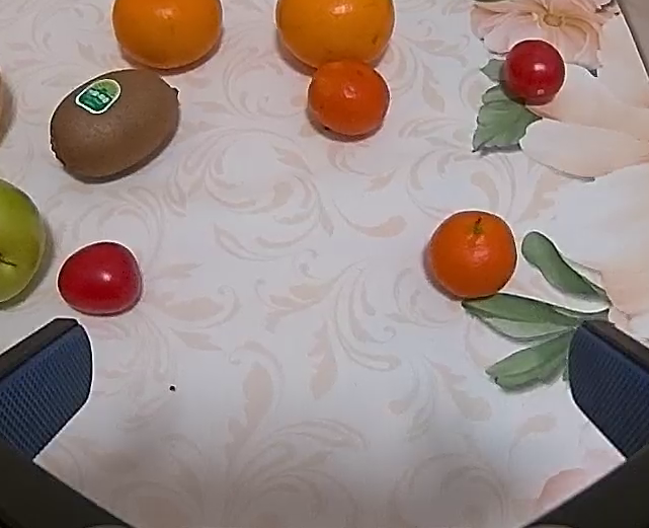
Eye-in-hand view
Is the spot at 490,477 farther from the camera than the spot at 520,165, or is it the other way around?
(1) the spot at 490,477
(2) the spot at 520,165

(2)

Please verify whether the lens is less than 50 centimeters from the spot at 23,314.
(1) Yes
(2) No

(1)

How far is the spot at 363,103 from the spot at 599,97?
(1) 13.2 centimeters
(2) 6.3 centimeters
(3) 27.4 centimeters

(1)

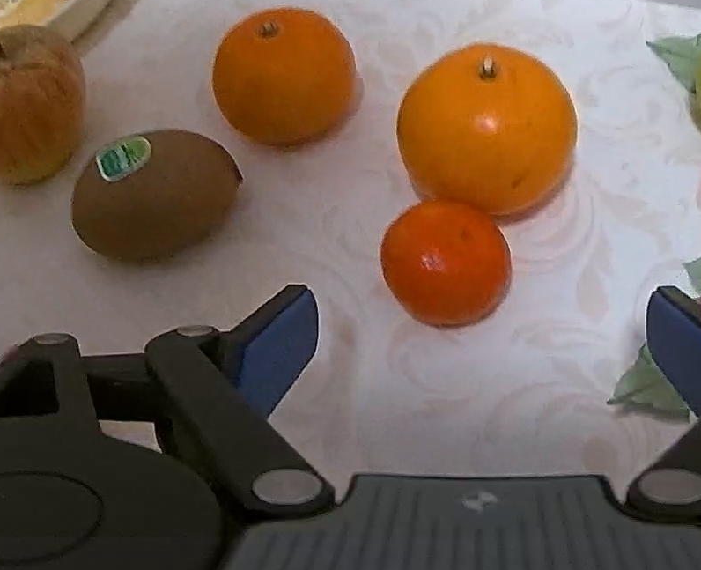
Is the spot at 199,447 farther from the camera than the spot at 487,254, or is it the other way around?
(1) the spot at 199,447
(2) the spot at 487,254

(2)

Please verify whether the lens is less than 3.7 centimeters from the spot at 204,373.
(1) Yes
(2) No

(2)

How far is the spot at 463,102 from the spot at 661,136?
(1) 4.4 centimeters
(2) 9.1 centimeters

(2)

